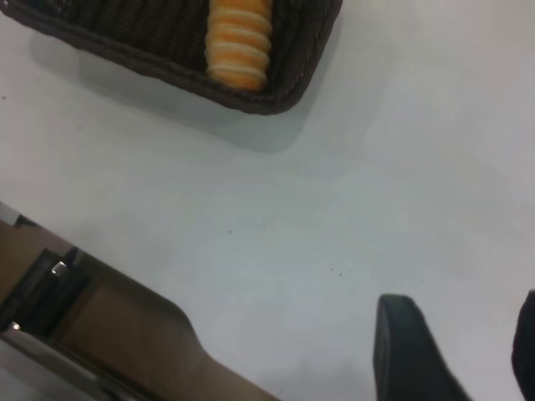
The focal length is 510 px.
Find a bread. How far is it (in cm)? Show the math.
Position in the image: (240, 42)
Edges: (205, 44), (270, 46)
Span in pixels = sqrt((270 - 205)^2 + (46 - 44)^2) = 65 px
True span ≈ 6.2 cm
Distance from the camera = focal length * true span / span in pixels = 510 * 6.2 / 65 = 48.6 cm
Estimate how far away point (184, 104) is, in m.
0.53
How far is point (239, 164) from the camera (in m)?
0.51
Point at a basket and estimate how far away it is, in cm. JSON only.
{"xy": [287, 75], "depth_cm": 45.2}
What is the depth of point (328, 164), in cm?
51.5
